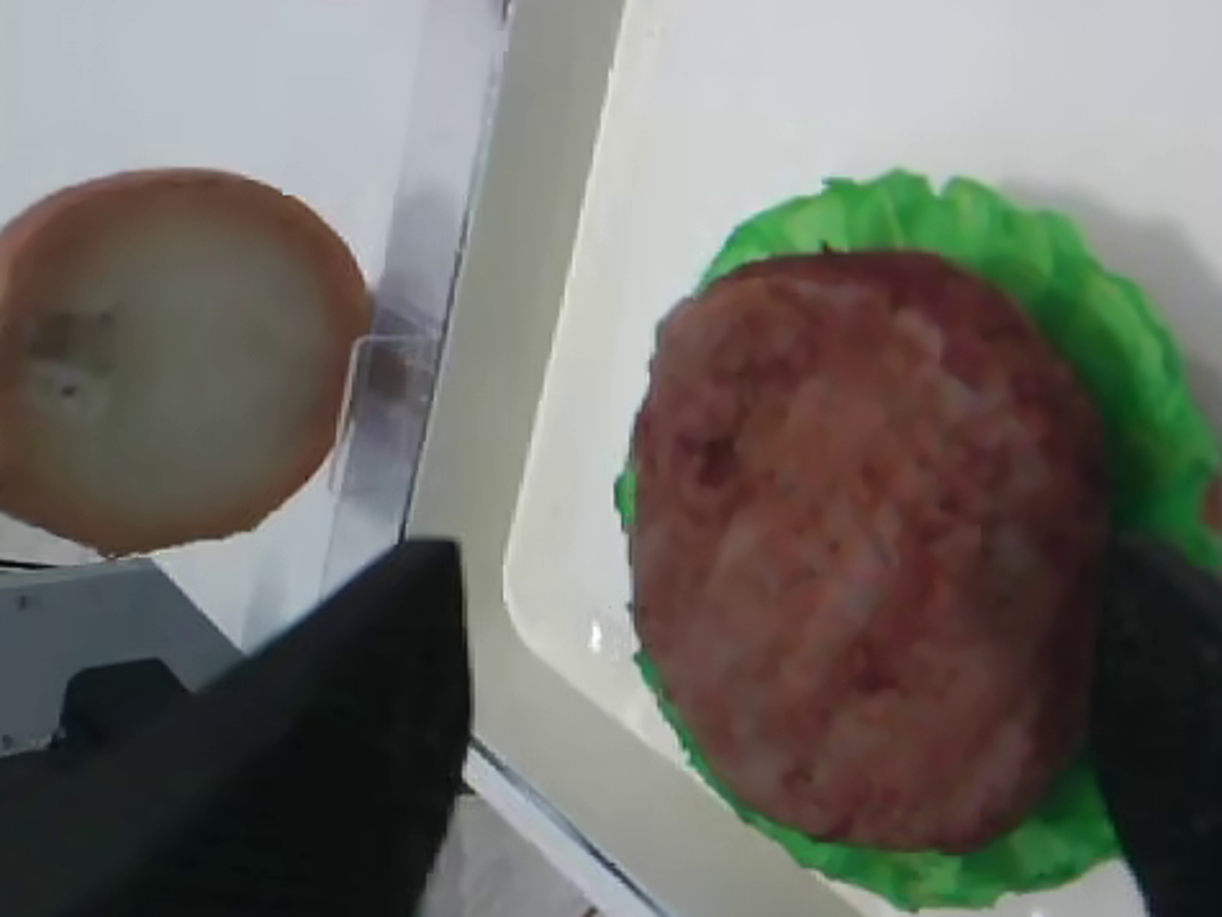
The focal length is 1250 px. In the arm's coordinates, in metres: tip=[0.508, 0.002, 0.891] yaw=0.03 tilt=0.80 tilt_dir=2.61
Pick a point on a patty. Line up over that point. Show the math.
Patty: at (863, 540)
Spot straight below the gripper: (1023, 565)
Offset right in the image ≈ -0.019 m
Offset up in the image ≈ 0.002 m
Image right, in the arm's axes = (cos(yaw), sin(yaw)) = (cos(0.03), sin(0.03)) = (1.000, 0.030)
Image up, in the arm's axes = (-sin(yaw), cos(yaw)) = (-0.030, 1.000)
Move = offset right * image right + offset up * image up = -0.019 * (1.000, 0.030) + 0.002 * (-0.030, 1.000) = (-0.019, 0.001) m
Goal = tip + move = (0.508, 0.002) + (-0.019, 0.001) = (0.489, 0.003) m
Length of the move = sqrt((-0.019)^2 + 0.001^2) = 0.019 m
Lined up before the move (within 0.02 m)? 0.019 < 0.02, so yes
